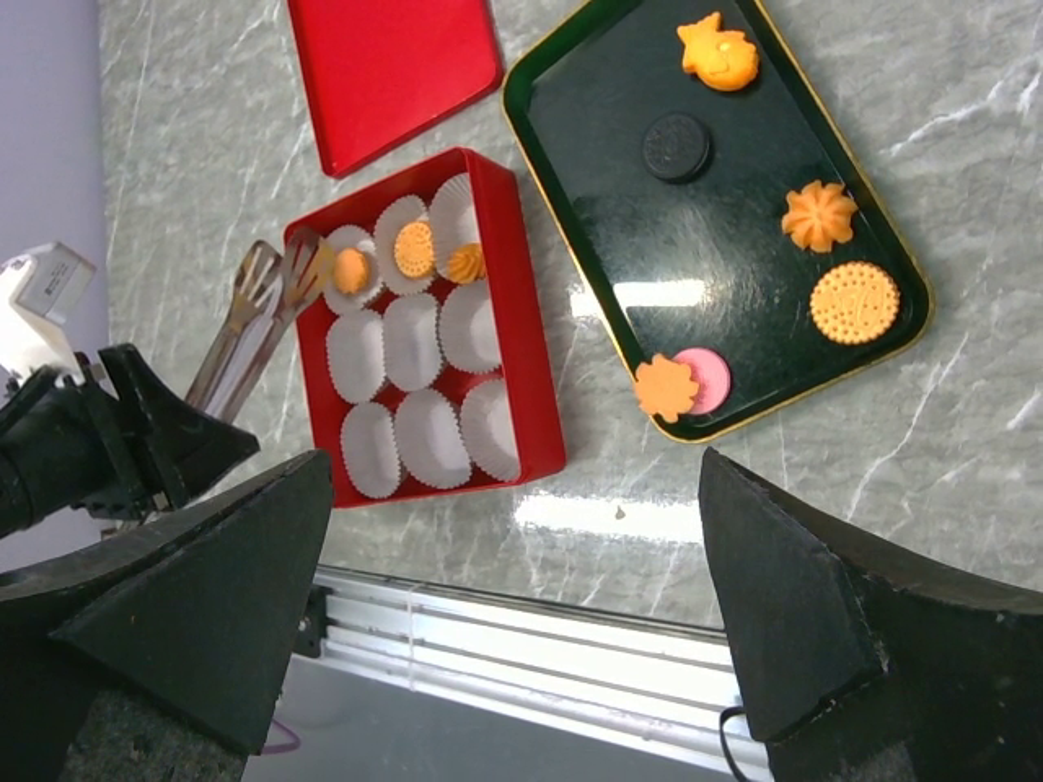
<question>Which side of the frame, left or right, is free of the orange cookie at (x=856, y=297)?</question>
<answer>left</answer>
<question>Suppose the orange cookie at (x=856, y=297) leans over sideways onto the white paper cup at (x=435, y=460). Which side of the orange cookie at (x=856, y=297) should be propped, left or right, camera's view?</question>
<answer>left</answer>
